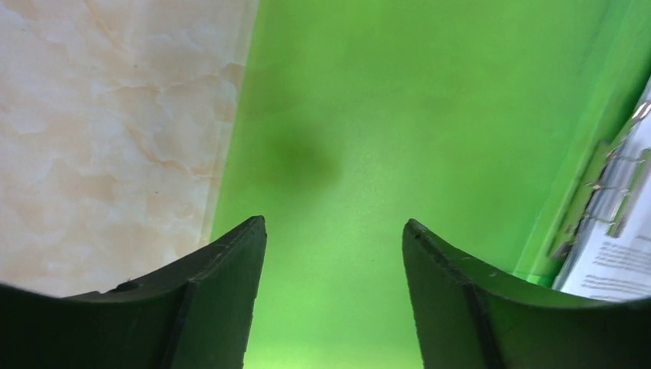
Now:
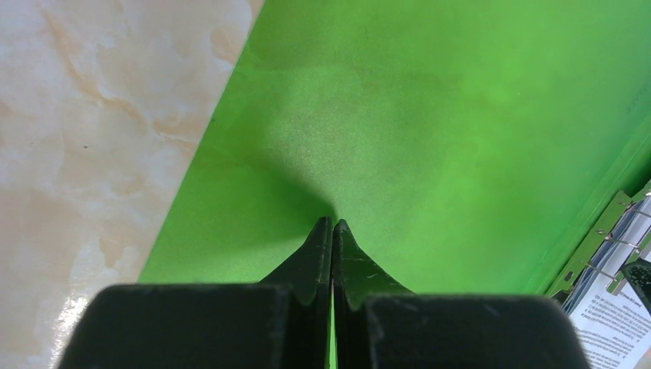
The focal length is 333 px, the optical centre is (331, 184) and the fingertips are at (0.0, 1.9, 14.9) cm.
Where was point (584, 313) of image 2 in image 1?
[596, 261]
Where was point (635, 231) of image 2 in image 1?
[623, 175]
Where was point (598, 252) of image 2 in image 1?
[592, 202]
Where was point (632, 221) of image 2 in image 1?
[619, 167]
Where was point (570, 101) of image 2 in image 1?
[512, 80]
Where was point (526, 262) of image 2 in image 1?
[521, 221]
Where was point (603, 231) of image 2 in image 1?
[591, 182]
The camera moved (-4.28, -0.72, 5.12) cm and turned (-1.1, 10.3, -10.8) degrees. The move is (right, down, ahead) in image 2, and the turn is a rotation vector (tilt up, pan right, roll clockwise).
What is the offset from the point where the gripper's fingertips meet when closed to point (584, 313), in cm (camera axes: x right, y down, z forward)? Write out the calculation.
Same point in image 1: (596, 261)
Lens distortion: small
Corrected for the turn = (596, 261) rotated by (1.1, -10.3, 10.8) degrees = (493, 284)
Disparity in x = 493 − 584 = -91 px
Pixels from centre = 493 − 331 = 162 px
Depth = (focal length × move right − pixels from centre × move ahead) ÷ disparity = (333 × (-4.28) − 162 × 5.12) ÷ (-91) = (-1425.24 − 829.44) ÷ (-91) = -2254.68 ÷ (-91) = 24.8 cm
Right of the camera ≈ 19.2 cm
Down from the camera ≈ 9.7 cm
From the fingertips = (right, down, depth) − fingertips = (19.2, 9.7, 24.8) − (0.0, 1.9, 14.9) = (19.2, 7.8, 9.9) cm
Between the fingers? no
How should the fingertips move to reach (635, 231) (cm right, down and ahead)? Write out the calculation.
Same point in image 1: (623, 175)
Lens distortion: small
Corrected for the turn = (623, 175) rotated by (1.1, -10.3, 10.8) degrees = (528, 213)
Disparity in x = 528 − 635 = -107 px
Pixels from centre = 528 − 331 = 197 px
Depth = (focal length × move right − pixels from centre × move ahead) ÷ disparity = (333 × (-4.28) − 197 × 5.12) ÷ (-107) = (-1425.24 − 1008.64) ÷ (-107) = -2433.88 ÷ (-107) = 22.7 cm
Right of the camera ≈ 21.1 cm
Down from the camera ≈ 3.2 cm
From the fingertips = (right, down, depth) − fingertips = (21.1, 3.2, 22.7) − (0.0, 1.9, 14.9) = (21.1, 1.3, 7.8) cm
Between the fingers? no
